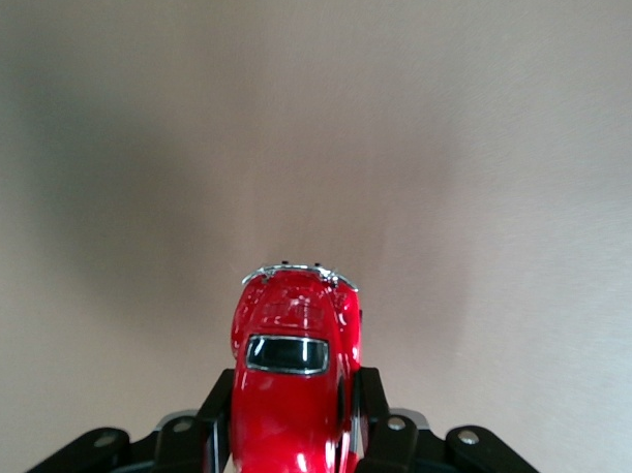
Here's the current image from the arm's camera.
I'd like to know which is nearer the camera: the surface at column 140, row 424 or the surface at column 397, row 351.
The surface at column 397, row 351.
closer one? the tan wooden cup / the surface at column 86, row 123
There isn't a tan wooden cup in this view.
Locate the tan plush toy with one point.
I don't see a tan plush toy.
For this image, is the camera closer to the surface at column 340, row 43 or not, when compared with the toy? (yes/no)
No.
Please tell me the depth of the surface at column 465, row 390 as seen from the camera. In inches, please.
7.9 in.
